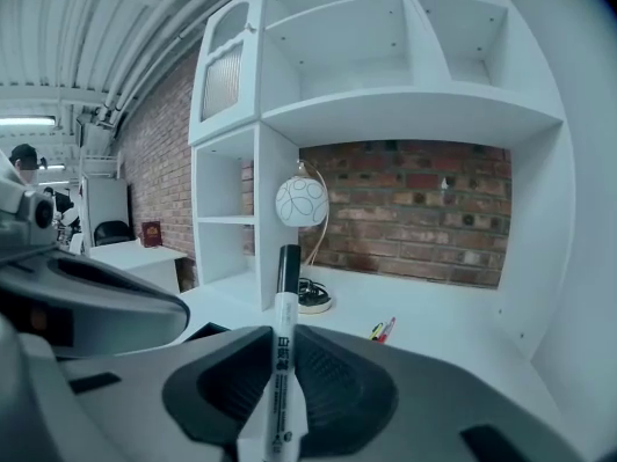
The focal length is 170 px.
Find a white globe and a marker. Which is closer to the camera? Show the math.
White globe: pixel (300, 197), depth ≈ 37.9 cm
Marker: pixel (282, 382), depth ≈ 9.7 cm
Compare the depths: 9.7 < 37.9
Closer to the camera: marker
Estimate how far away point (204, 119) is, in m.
0.461
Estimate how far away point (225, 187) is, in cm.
63.5
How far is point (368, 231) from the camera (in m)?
0.580
